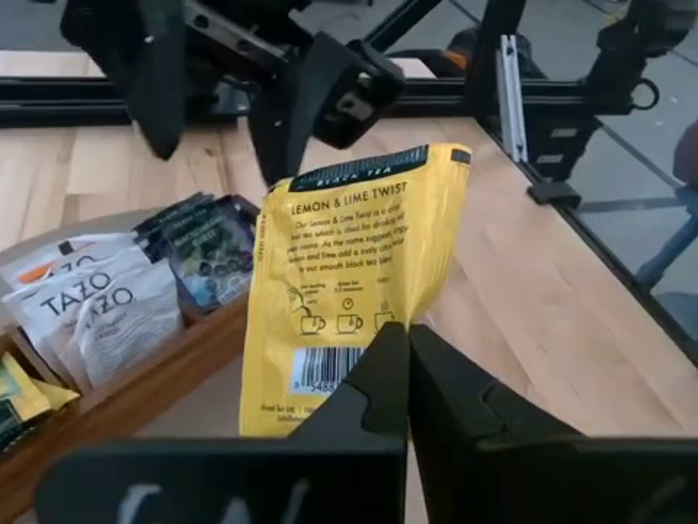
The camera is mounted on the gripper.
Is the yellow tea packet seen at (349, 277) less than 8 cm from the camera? No
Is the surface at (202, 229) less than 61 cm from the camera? Yes
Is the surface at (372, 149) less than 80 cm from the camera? Yes
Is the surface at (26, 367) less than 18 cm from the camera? No
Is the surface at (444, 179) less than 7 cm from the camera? No
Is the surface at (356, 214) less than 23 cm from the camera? Yes
